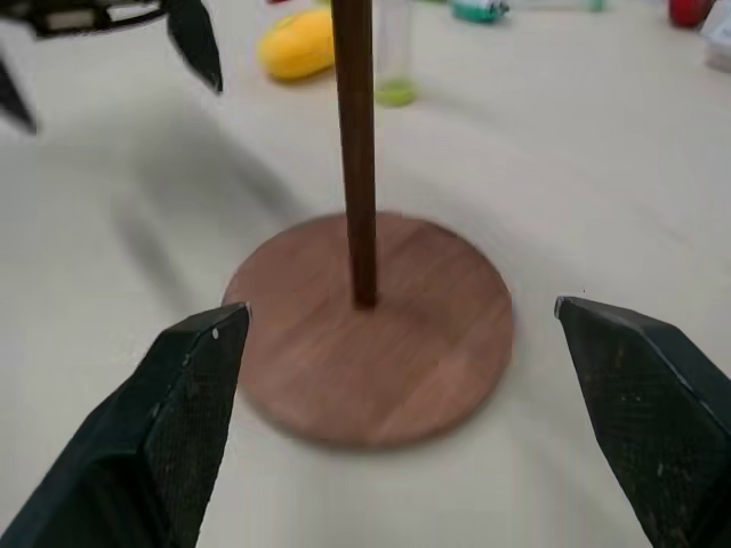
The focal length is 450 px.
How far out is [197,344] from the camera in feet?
0.238

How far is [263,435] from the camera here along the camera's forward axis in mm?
183

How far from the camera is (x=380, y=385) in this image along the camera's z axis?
189mm

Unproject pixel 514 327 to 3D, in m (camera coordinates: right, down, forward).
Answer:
(0.074, 0.026, 0.220)

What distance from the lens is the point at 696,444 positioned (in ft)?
0.197

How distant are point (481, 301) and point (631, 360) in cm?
14.5

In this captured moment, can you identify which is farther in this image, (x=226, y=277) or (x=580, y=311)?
(x=226, y=277)

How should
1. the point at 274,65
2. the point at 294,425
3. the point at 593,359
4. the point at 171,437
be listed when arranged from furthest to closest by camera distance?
the point at 274,65, the point at 294,425, the point at 593,359, the point at 171,437

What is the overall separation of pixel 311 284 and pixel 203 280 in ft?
0.207

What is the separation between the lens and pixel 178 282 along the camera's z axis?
24.3 cm

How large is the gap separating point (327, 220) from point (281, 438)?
0.416ft

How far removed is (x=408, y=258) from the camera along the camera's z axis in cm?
24.0

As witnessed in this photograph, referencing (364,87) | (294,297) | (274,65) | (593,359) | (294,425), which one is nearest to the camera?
(593,359)

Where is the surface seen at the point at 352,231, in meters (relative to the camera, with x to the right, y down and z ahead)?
(-0.005, -0.017, 0.185)

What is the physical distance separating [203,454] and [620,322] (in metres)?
0.074

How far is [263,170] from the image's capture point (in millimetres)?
318

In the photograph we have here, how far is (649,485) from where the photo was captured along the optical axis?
0.228 ft

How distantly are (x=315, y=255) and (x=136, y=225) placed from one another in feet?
0.406

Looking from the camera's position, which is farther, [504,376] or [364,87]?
[504,376]

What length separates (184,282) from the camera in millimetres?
243

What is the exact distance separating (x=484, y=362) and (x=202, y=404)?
148mm

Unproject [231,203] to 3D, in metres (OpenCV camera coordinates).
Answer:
(-0.087, -0.045, 0.291)

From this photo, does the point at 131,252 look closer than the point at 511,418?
No
